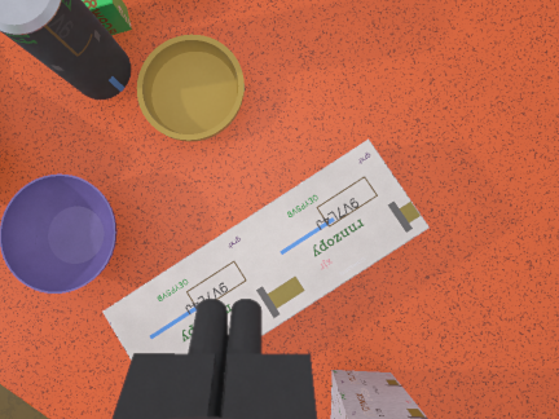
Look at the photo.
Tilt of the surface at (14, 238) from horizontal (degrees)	62
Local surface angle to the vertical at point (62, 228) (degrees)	90
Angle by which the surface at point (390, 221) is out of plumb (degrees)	90
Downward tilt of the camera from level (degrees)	84
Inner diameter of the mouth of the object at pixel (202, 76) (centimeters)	8.2
